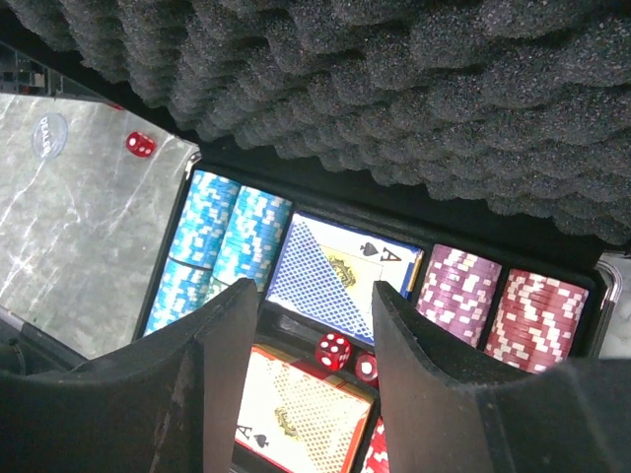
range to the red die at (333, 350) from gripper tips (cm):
13.8
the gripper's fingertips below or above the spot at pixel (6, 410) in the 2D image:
above
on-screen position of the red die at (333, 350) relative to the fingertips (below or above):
below
